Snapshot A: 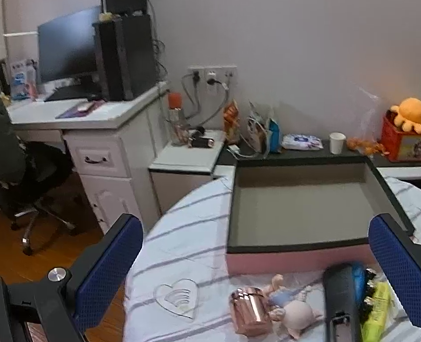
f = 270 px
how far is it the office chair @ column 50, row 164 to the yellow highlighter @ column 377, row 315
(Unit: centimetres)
157.2

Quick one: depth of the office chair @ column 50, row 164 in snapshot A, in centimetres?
135.9

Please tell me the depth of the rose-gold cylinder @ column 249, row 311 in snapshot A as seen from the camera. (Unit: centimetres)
28.9

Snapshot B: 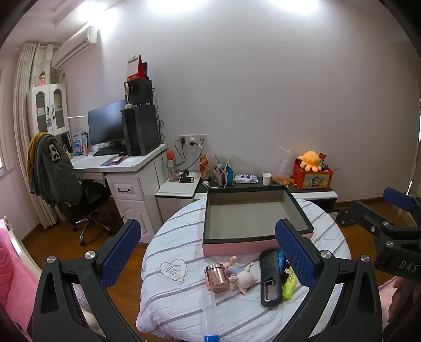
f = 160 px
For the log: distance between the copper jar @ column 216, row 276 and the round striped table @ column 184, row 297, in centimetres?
8.3

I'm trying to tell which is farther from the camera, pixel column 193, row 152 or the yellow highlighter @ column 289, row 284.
pixel column 193, row 152

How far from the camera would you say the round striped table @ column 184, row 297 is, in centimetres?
25.5

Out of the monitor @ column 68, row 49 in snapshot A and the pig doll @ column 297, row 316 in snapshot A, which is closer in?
pig doll

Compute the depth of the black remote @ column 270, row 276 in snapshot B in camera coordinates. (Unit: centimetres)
26.7

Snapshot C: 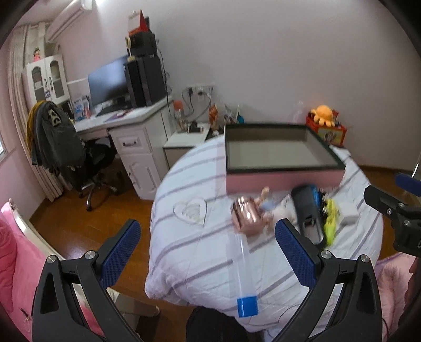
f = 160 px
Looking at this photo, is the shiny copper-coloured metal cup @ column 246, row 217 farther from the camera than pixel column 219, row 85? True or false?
False

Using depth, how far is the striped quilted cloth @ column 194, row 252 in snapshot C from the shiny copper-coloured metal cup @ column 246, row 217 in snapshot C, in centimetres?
9.6

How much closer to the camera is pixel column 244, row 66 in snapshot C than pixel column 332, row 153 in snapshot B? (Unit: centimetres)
16.8

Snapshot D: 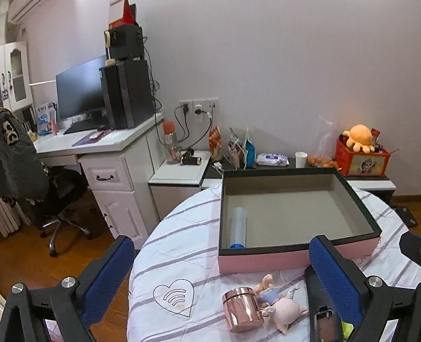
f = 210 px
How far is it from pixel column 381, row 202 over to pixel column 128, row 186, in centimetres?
101.8

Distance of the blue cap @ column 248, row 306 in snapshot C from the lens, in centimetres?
14.1

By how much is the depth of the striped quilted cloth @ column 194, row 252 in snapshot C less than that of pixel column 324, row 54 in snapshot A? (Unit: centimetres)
89.2

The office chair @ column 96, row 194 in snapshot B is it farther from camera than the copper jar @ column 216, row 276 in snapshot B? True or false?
True

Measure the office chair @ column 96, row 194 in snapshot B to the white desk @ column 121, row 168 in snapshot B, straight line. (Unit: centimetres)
59.6

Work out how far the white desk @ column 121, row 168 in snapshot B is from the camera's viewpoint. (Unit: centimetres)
95.8

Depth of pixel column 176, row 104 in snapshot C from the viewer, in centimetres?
113.6

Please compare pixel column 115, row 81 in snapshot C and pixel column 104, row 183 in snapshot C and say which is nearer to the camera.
pixel column 115, row 81 in snapshot C

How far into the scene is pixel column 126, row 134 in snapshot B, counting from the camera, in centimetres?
106.8

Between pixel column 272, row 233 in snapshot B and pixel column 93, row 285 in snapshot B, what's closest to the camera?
pixel column 93, row 285 in snapshot B

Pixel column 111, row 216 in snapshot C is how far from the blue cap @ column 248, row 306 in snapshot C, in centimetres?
139.8

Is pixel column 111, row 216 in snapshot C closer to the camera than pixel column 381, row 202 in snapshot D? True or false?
False

